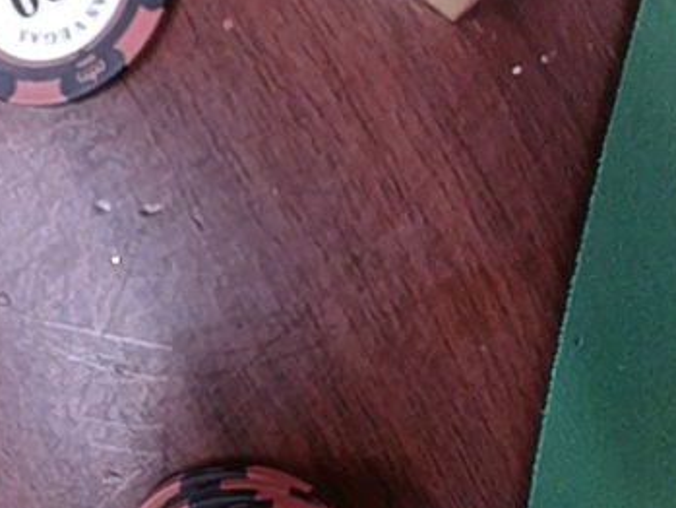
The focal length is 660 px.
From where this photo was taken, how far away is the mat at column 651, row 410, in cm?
10.2

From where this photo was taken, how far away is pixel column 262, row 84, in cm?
9.5

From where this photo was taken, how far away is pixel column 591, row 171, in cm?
10.0

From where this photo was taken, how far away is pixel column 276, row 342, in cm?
9.9

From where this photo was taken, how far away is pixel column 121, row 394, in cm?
9.9

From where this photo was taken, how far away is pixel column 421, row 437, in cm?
10.2

